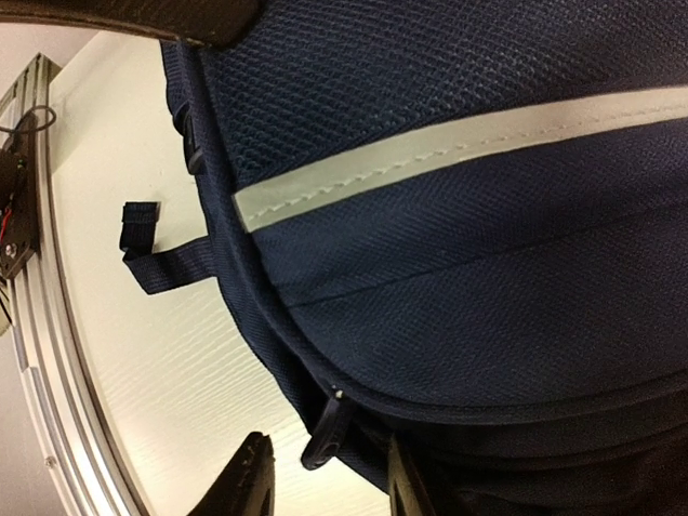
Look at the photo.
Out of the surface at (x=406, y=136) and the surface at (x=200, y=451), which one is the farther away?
The surface at (x=200, y=451)
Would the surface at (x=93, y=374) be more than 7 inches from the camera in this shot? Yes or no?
Yes
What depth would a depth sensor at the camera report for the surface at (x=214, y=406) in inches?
Approx. 7.8 inches
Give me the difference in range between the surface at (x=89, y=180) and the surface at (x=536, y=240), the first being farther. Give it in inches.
Approx. 8.1 inches
